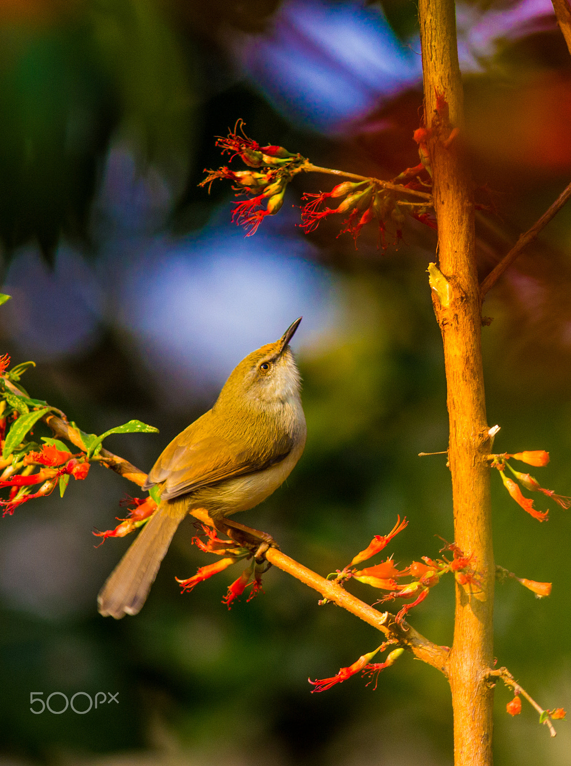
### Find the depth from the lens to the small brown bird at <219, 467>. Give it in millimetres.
The small brown bird at <219, 467> lies at roughly 195 millimetres from the camera.

